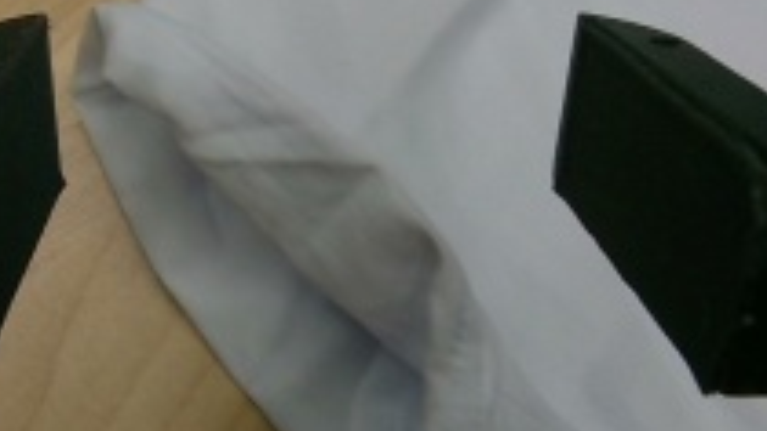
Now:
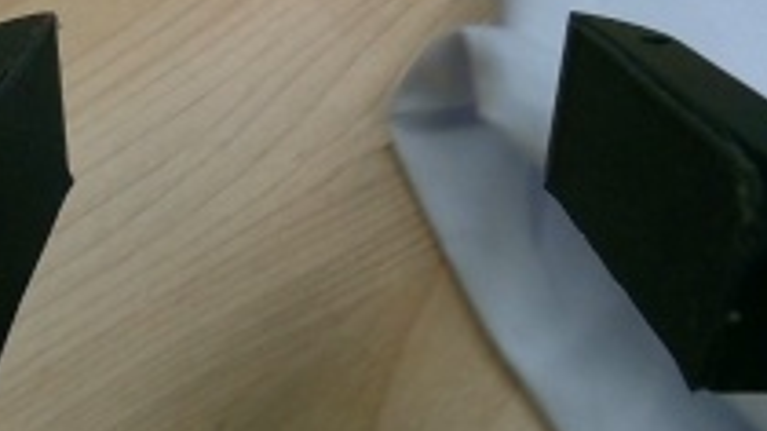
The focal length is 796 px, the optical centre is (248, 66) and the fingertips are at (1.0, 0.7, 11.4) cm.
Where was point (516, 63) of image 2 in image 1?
[131, 29]
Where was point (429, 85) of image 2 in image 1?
[91, 62]
